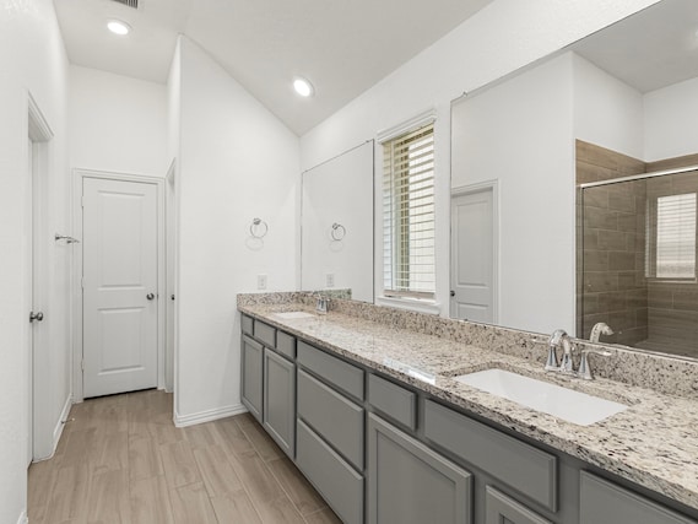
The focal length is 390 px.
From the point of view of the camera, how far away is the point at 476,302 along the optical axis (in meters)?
1.84

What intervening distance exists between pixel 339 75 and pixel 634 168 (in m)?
1.87

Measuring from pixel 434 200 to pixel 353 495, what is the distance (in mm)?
1464

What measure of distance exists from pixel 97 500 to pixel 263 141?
2686mm

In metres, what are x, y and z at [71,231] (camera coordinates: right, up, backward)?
(-2.42, 0.27, -3.28)

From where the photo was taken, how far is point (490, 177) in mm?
1775

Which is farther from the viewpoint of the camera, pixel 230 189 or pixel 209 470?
pixel 230 189

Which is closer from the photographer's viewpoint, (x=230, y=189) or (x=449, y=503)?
(x=449, y=503)

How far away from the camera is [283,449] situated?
2330 millimetres

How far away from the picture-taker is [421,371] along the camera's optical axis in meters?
1.38

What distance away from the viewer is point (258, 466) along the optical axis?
237cm

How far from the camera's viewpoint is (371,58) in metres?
2.34

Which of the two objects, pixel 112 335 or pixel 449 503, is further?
pixel 112 335

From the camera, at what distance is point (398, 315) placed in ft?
7.62

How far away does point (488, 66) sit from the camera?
179 centimetres

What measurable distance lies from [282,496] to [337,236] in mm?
1747

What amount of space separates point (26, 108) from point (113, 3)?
122 centimetres

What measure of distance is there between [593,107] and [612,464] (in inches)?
48.1

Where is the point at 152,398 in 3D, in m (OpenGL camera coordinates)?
(-1.80, -1.25, -3.48)

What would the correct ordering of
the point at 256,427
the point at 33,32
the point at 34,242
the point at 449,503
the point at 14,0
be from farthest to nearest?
the point at 256,427 → the point at 34,242 → the point at 33,32 → the point at 14,0 → the point at 449,503

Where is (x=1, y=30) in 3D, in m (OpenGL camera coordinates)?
(-1.35, 0.90, -1.45)

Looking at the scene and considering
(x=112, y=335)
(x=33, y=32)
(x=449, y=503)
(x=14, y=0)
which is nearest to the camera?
(x=449, y=503)

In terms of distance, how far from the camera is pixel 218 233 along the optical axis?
3.04 meters
